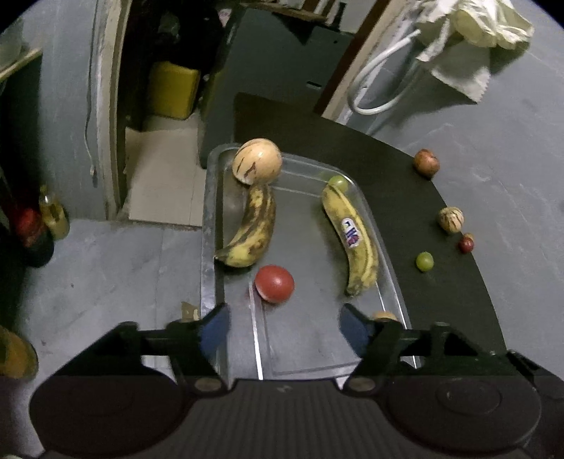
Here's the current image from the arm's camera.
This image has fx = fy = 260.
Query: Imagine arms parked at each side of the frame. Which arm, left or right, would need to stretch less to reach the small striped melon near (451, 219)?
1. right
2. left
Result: 1
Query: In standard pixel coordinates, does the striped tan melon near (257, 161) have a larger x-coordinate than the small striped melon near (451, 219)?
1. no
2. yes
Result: 1
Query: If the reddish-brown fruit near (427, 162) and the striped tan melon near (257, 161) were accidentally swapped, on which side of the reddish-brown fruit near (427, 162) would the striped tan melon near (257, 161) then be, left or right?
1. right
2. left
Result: 1
